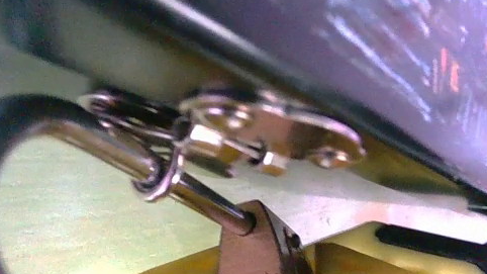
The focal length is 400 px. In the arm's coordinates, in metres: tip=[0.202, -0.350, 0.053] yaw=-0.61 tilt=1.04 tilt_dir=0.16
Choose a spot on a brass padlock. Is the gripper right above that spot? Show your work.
Brass padlock: at (256, 273)
Spot straight below the gripper: (175, 224)
Offset right in the picture ≈ -0.019 m (measured in the arm's xy plane; from this camera angle, the point appears right of the landing spot)
Offset up in the picture ≈ -0.003 m
Picture right, in the arm's axes = (cos(yaw), sin(yaw)) = (cos(-0.61), sin(-0.61)) = (0.820, -0.573)
Picture up, in the arm's axes = (-sin(yaw), cos(yaw)) = (0.573, 0.820)
Move = offset right · picture right + offset up · picture up = -0.019 · (0.820, -0.573) + (-0.003) · (0.573, 0.820) = (-0.017, 0.008) m
Target = tip + move = (0.202, -0.350) + (-0.017, 0.008) = (0.185, -0.342) m
Length of the move = √((-0.017)² + 0.008²) = 0.019 m
Lined up (within 0.02 m)? 0.019 < 0.02, so yes
